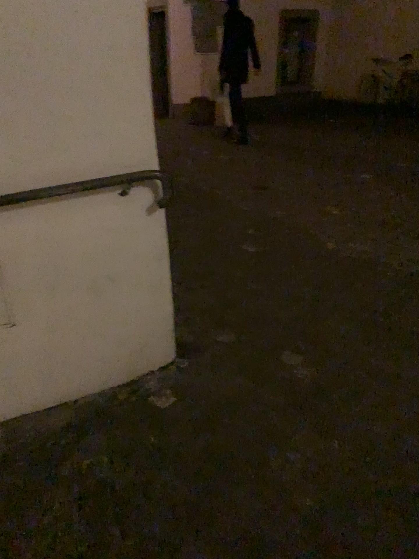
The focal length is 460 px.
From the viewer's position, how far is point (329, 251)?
3.17 meters

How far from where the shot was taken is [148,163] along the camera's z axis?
164 centimetres

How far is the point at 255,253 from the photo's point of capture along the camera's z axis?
3.14 metres

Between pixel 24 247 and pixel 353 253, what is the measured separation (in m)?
2.23

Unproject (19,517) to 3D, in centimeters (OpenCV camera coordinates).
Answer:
(-60, 77, 147)

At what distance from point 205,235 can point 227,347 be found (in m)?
1.42

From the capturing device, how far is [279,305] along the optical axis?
2486 millimetres

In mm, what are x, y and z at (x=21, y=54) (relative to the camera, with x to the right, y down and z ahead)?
(-549, -643, 1362)

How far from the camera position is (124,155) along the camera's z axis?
1608mm

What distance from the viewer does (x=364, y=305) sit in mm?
2475

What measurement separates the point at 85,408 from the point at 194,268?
1.26 m

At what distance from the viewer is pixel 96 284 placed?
1.77 meters

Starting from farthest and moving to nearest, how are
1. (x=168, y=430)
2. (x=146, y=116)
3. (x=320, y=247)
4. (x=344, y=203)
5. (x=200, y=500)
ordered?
(x=344, y=203), (x=320, y=247), (x=168, y=430), (x=146, y=116), (x=200, y=500)

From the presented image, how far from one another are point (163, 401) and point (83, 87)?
1192 mm

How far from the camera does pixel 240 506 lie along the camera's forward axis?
1.43 meters

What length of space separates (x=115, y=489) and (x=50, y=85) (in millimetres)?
1306

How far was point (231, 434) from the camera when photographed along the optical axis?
5.54ft

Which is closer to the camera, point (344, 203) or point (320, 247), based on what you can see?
point (320, 247)

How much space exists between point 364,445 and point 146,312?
96 cm

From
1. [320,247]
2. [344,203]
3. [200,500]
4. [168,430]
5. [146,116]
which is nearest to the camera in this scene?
[200,500]

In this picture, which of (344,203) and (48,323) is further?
(344,203)

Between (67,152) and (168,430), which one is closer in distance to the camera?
(67,152)

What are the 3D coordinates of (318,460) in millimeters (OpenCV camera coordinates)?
(372, 633, 1566)
